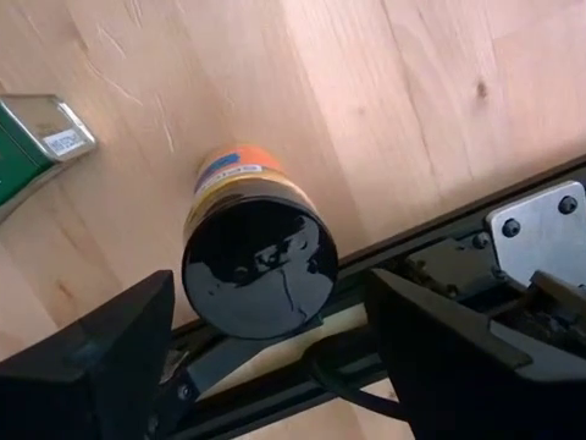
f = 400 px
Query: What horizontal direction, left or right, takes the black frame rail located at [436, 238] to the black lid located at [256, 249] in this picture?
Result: Left.
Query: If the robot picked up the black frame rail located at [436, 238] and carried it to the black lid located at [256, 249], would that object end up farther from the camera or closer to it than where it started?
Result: Closer.
